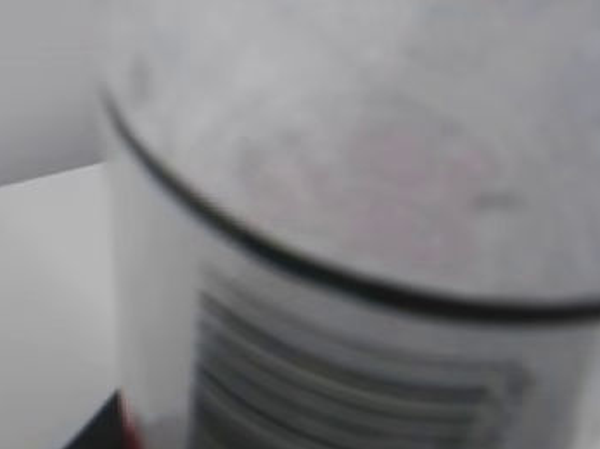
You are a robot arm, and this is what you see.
Prompt: Which sits in front relative to the camera, the point at (x=118, y=358) or the point at (x=28, y=133)?
Response: the point at (x=118, y=358)

Prompt: Which sits in front relative to the camera, the point at (x=82, y=92) or the point at (x=12, y=259)?
Response: the point at (x=12, y=259)

Prompt: Which sits in front relative to the camera, the point at (x=116, y=330) or the point at (x=89, y=144)?
Response: the point at (x=116, y=330)

Prompt: Find the real distance, not the image one, between the point at (x=12, y=259) and the point at (x=28, y=133). No need to be exact.
Response: 3 inches

Prompt: How far into the scene is the point at (x=76, y=185), counting from the camera? No need to be exact.
Response: 14 inches

Prompt: What's the length of the vector from the point at (x=82, y=92) to the point at (x=118, y=358)? No need to be exact.
Response: 5 inches

